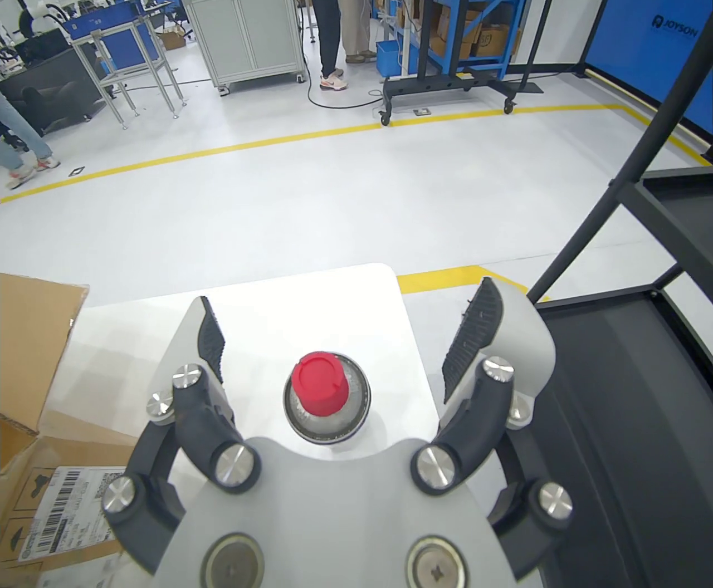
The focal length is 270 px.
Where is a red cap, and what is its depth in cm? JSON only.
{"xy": [320, 385], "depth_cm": 14.7}
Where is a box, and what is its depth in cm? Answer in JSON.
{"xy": [436, 43], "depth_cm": 224.0}
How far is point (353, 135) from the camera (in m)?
1.977
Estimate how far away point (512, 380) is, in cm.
7.2
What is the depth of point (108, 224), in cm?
161.7
